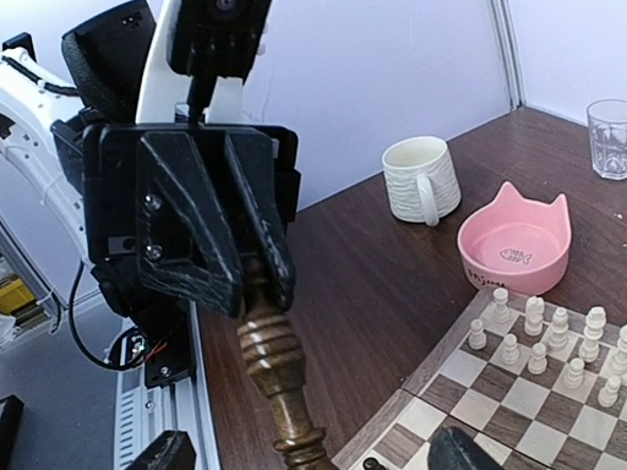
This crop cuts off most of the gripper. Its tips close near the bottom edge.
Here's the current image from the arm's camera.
Would the gripper have to move left or right to meet the pale cream-white chessmen seen at x=596, y=317?
1: left
2: right
2
Figure out whether the pink bowl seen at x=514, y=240 lies left or right of the hand.
1: right
2: left
1
Determine, in the wrist camera frame, whether the TCP must shift up or down to point straight at the board seen at x=599, y=464.
1: up
2: down
2
lateral offset of the board seen at x=599, y=464 from the gripper fingers?
1: left: 0.201 metres
2: right: 0.201 metres
2
What's the distance from my viewpoint to the board seen at x=599, y=464?
1: 0.142 metres
2: 0.205 metres
2
How far is it, along the gripper's heading, from the fingertips to the pink bowl?
1: 0.207 metres
2: 0.336 metres
2
